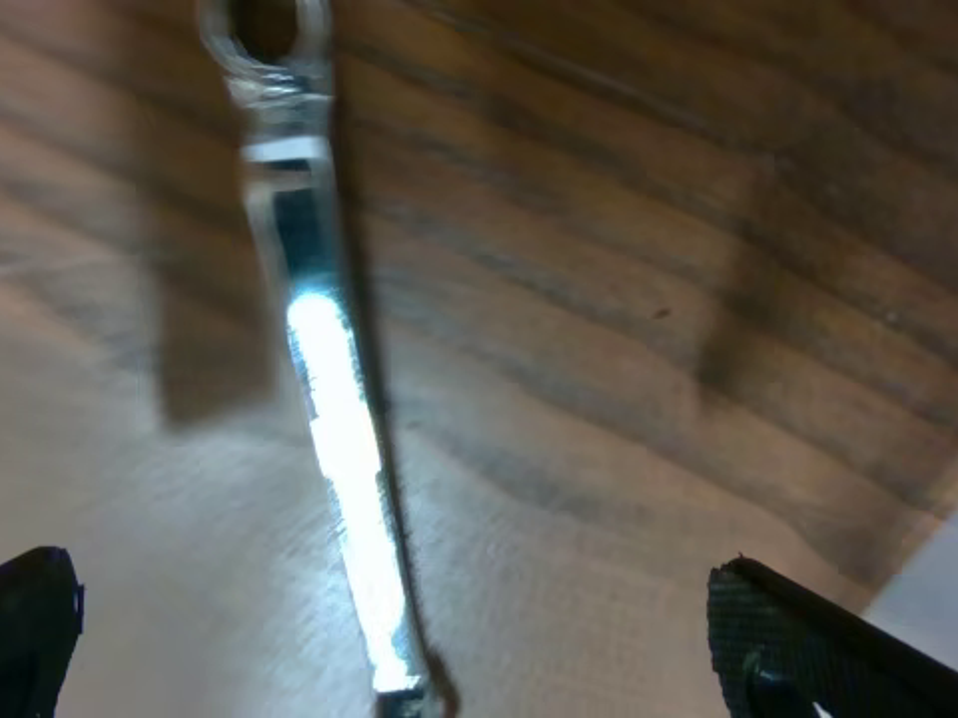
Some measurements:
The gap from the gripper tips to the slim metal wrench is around three inches.
